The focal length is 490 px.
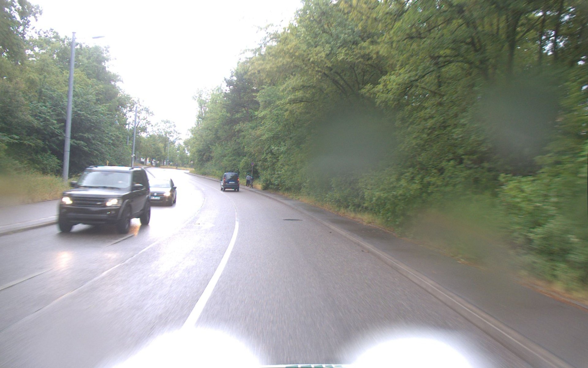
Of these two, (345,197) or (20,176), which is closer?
(345,197)

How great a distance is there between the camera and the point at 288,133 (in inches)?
1888

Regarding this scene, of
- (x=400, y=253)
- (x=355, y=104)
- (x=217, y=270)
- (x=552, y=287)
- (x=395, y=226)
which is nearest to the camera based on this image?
(x=552, y=287)

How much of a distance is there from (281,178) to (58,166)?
1778 centimetres

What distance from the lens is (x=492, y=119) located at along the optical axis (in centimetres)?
1063

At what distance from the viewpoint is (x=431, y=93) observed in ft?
50.8

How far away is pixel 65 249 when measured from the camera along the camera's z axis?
1091cm

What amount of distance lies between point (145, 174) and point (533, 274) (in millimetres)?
13381

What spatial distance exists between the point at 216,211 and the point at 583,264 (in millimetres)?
19414

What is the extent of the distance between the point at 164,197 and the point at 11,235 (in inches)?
583

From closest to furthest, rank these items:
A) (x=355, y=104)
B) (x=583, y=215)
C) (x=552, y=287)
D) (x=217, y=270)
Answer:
(x=552, y=287), (x=583, y=215), (x=217, y=270), (x=355, y=104)

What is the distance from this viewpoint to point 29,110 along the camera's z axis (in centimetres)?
3347

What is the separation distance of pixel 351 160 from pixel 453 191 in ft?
40.7

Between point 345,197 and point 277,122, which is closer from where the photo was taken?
point 345,197

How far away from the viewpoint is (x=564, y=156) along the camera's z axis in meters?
9.07

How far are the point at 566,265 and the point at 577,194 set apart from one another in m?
1.39

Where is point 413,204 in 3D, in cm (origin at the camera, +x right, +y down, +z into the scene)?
(303, 59, 1304)

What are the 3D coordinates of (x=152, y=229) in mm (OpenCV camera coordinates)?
(-4610, 1465, 15584)

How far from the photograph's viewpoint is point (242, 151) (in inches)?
2980

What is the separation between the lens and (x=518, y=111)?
9.92 meters

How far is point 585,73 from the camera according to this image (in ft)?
30.1

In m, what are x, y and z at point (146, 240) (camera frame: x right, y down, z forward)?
(-4.04, 1.50, 13.09)

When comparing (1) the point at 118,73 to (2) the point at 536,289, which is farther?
(1) the point at 118,73
